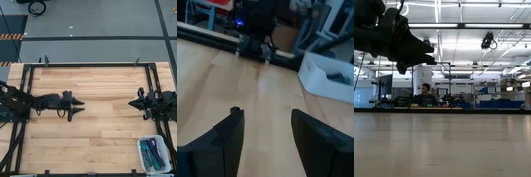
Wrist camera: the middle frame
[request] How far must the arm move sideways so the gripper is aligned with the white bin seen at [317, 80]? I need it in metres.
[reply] right by 0.160 metres
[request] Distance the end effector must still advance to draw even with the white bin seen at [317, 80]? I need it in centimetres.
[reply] around 33.3 centimetres
